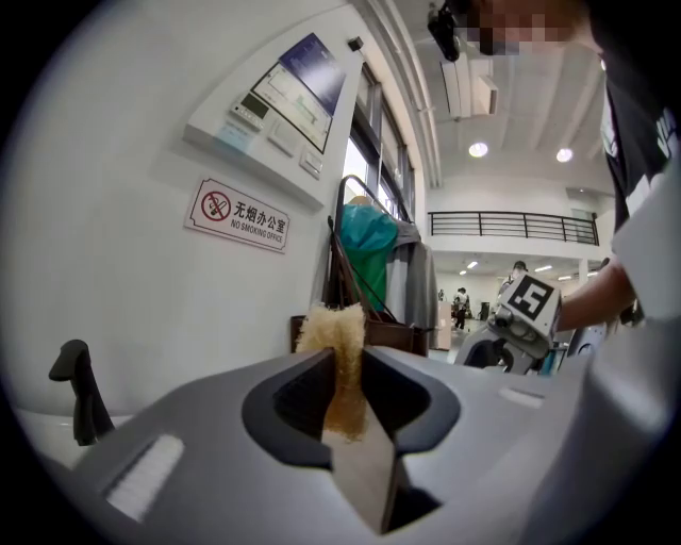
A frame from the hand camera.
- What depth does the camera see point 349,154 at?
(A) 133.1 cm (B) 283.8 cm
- (A) 133.1 cm
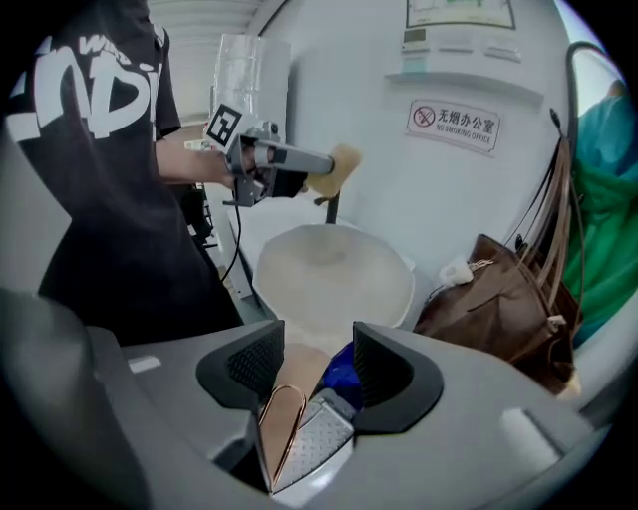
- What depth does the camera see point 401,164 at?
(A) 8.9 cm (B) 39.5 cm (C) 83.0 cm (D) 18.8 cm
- (B) 39.5 cm
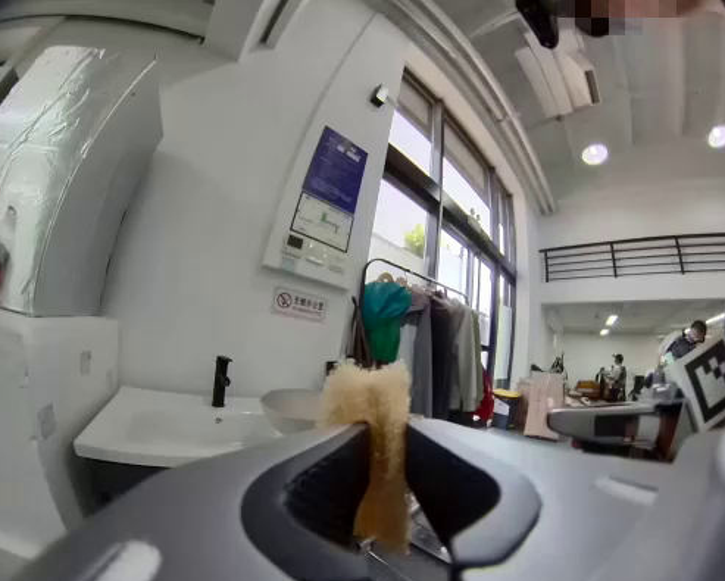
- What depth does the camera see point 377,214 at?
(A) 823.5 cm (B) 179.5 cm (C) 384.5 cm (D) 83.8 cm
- (B) 179.5 cm
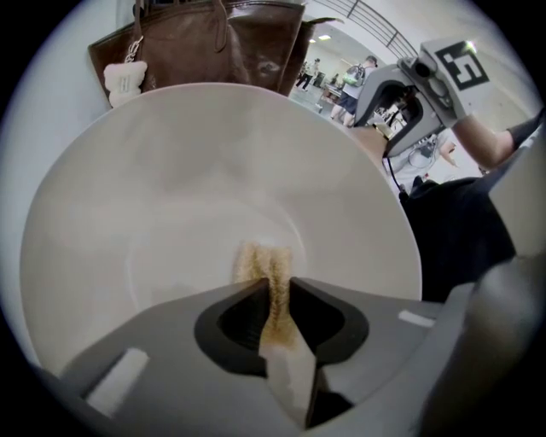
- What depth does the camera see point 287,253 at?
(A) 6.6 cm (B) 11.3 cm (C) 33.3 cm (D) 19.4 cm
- (B) 11.3 cm
